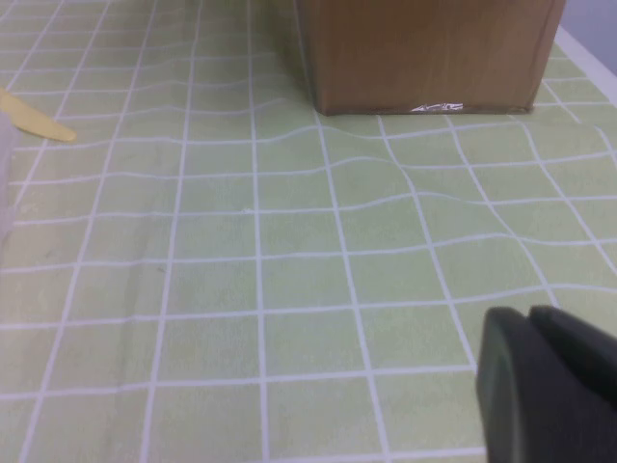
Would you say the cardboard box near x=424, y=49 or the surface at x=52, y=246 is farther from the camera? The cardboard box near x=424, y=49.
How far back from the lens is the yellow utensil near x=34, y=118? 42.8 centimeters.
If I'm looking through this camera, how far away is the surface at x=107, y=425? 24.3 centimeters.
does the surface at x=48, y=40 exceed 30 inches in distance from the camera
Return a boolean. False
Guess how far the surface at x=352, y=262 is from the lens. 31.5 centimeters.
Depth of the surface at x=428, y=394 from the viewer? 25.3 centimeters.
